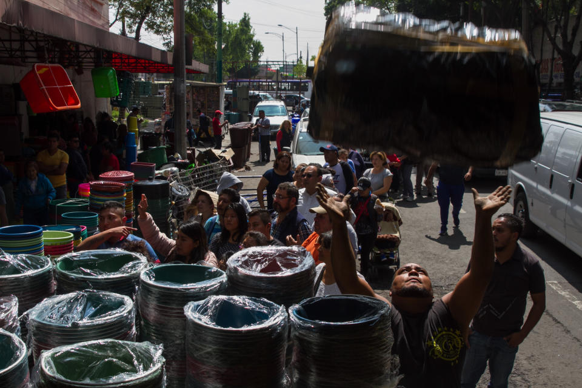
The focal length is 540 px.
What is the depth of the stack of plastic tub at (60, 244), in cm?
477.7
